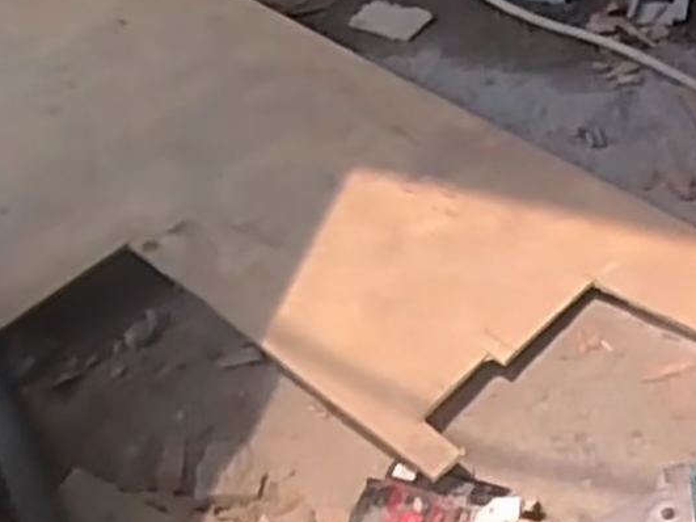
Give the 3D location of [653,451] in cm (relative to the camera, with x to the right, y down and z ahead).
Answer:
(19.6, 12.3, 63.3)

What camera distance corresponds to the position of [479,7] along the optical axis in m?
1.029

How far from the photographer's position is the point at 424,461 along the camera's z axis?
618mm

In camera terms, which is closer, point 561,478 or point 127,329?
point 561,478

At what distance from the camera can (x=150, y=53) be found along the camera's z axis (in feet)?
3.231

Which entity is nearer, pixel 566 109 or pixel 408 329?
pixel 408 329

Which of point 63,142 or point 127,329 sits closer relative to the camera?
point 127,329

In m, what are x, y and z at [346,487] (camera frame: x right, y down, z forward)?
(0.000, 0.149, 0.666)

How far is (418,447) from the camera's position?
0.629 meters

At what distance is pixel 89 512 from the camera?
0.651 m

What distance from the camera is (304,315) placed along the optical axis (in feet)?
2.349

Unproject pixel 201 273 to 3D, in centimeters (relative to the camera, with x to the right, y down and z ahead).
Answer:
(-10.9, 0.9, 76.5)

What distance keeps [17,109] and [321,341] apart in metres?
0.439

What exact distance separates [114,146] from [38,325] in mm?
195

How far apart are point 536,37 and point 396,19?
154mm

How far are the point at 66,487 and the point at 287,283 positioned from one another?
208 millimetres

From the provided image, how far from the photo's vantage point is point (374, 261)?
74.6 centimetres

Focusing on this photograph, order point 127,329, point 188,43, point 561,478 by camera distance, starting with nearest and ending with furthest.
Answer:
point 561,478
point 127,329
point 188,43

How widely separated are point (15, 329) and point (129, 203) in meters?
0.137

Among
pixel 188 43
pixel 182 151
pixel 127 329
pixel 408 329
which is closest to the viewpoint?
pixel 408 329

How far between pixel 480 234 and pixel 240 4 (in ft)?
1.397

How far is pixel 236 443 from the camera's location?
27.52 inches

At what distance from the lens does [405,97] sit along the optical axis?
0.900m
